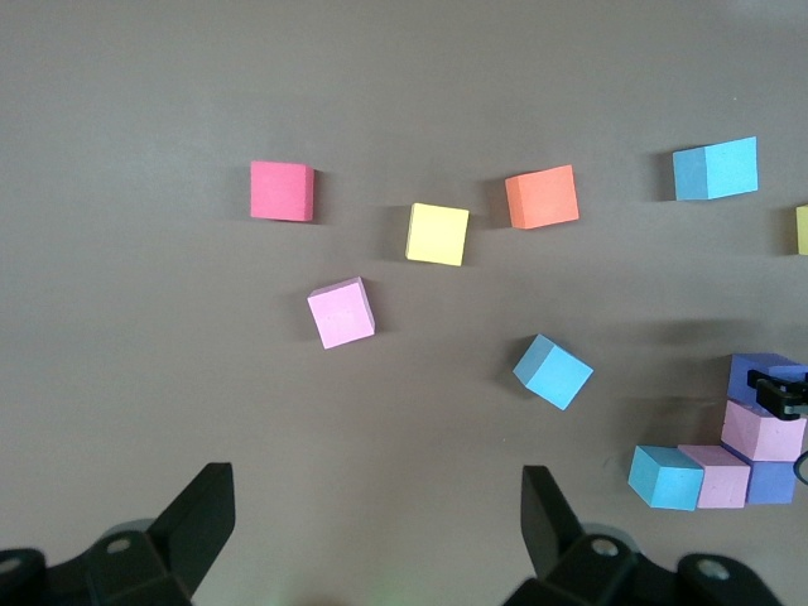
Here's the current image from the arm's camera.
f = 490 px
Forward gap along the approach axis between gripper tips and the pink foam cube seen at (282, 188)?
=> It's 0.376 m.
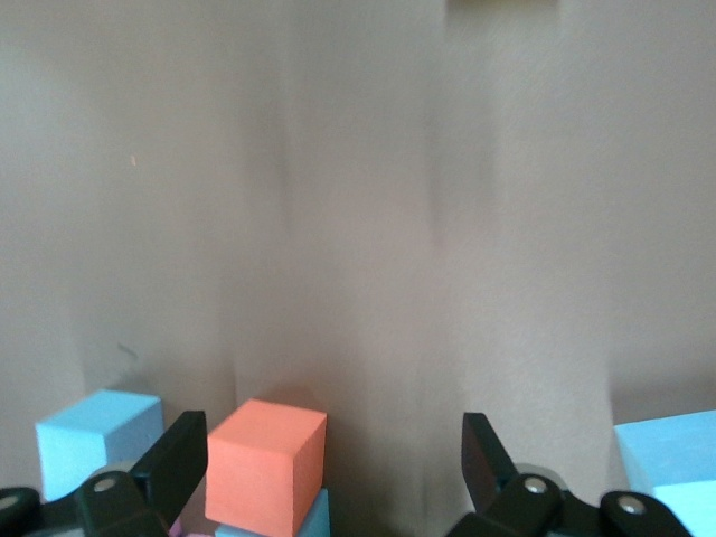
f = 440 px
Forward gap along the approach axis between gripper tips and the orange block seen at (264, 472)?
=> It's 0.092 m.
